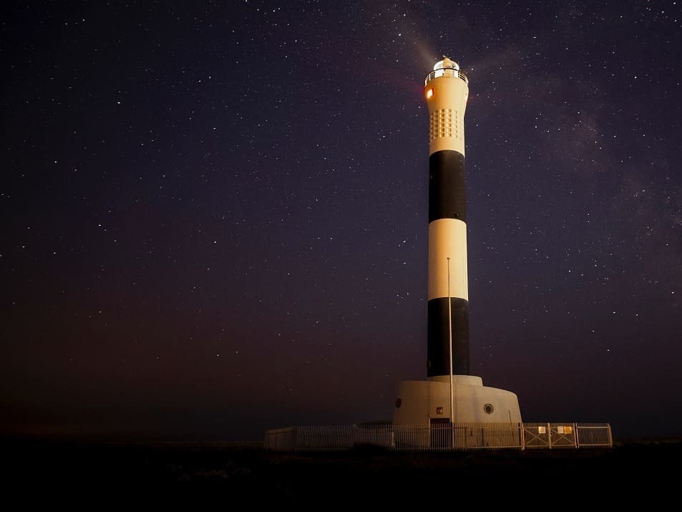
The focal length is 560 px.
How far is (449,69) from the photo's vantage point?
37.8m

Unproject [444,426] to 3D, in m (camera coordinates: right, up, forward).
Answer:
(4.99, -8.25, 27.09)

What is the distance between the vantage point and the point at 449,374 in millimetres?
30647

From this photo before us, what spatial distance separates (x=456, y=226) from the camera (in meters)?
34.2

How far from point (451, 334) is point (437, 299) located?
7.66 ft

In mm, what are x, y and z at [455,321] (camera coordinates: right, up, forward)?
(6628, -3811, 32375)

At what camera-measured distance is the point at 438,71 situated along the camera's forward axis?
37876 millimetres

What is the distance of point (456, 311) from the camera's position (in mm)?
32593

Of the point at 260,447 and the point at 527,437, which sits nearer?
the point at 527,437

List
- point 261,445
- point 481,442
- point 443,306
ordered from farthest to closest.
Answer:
point 261,445
point 443,306
point 481,442

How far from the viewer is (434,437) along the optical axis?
2735 cm

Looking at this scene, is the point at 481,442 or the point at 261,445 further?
the point at 261,445

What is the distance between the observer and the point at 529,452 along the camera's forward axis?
2363 cm

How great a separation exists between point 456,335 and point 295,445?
1132 centimetres

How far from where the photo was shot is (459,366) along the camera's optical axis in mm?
31749

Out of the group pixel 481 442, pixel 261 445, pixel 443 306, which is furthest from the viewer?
pixel 261 445

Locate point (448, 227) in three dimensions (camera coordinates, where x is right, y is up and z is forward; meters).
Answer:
(6.54, 1.74, 34.09)

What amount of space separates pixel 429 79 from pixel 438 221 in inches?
414

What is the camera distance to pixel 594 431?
89.6 ft

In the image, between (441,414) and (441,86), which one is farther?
(441,86)

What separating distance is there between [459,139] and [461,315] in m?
11.5

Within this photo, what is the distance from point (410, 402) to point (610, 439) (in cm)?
1011

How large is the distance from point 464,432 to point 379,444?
4187 millimetres
